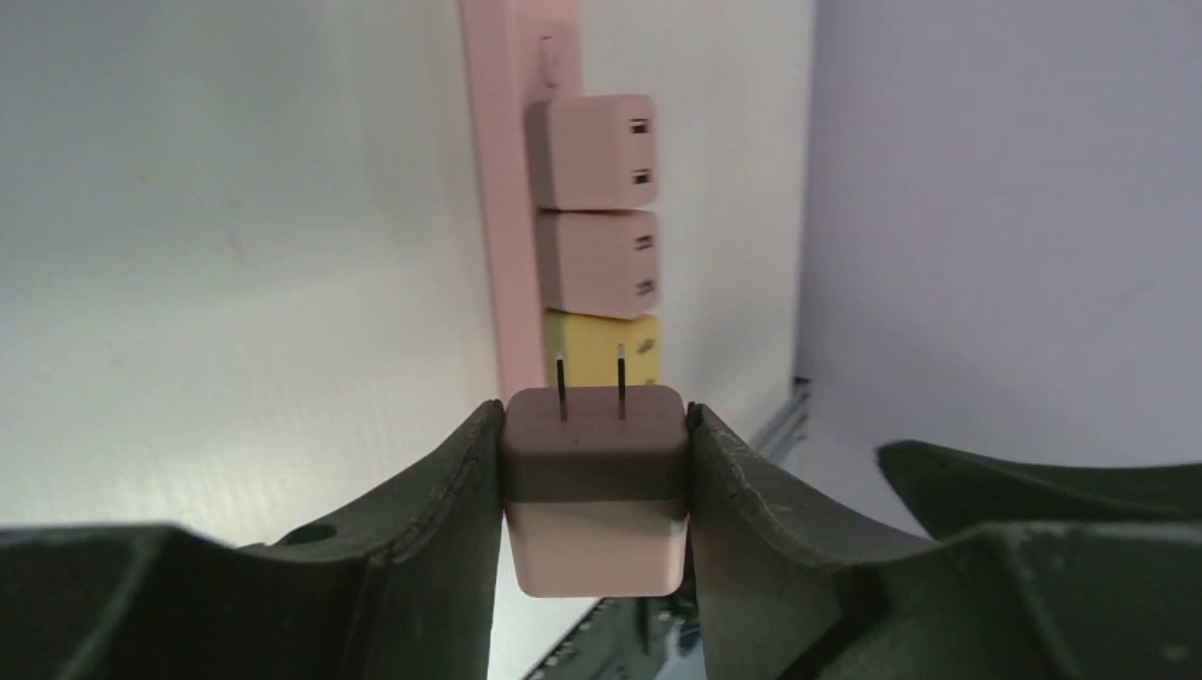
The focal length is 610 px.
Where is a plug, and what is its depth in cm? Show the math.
Location: (590, 133)
Edges: (531, 154), (655, 151)
Size in pixels = √((655 - 531)² + (154 - 151)²) = 124 px
True size ≈ 4.8 cm
Depth = focal length · true size / size in pixels = 610 · 4.8 / 124 = 23.6 cm
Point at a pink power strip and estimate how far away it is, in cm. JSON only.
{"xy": [519, 31], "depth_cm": 22.7}
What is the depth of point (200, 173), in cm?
17.0
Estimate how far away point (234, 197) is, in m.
0.179
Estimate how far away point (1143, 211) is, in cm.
53.7
